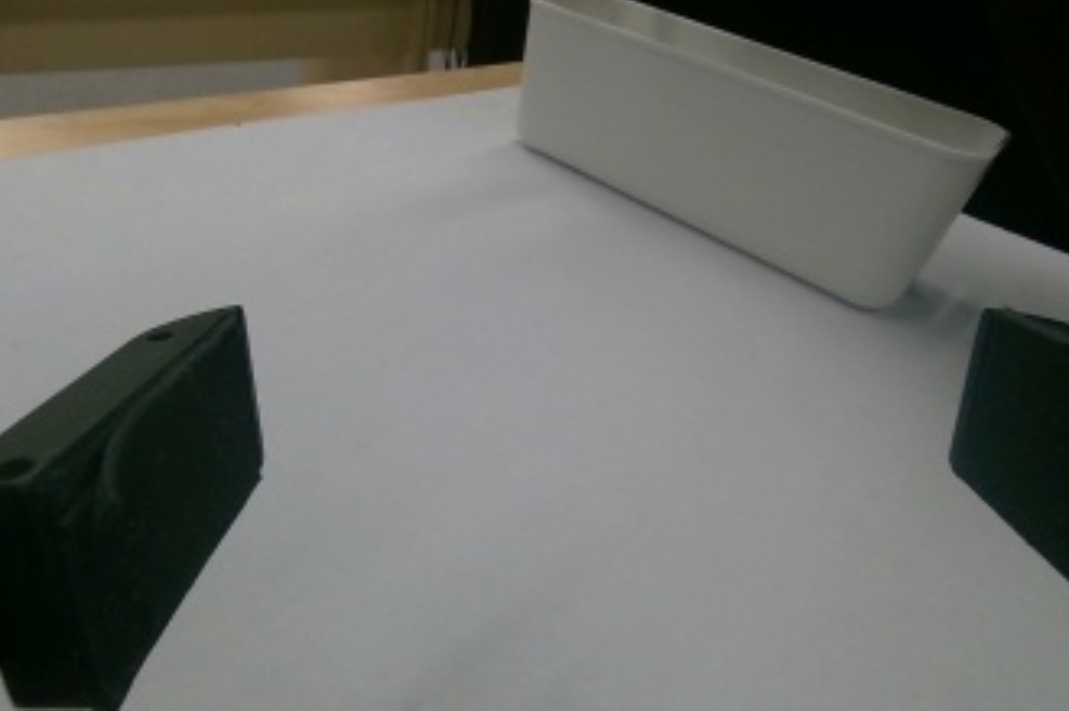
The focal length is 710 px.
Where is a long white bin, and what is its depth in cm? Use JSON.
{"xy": [810, 163], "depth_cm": 36.0}
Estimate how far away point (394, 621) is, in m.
0.186
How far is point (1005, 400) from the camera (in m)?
0.096
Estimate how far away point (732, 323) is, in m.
0.343
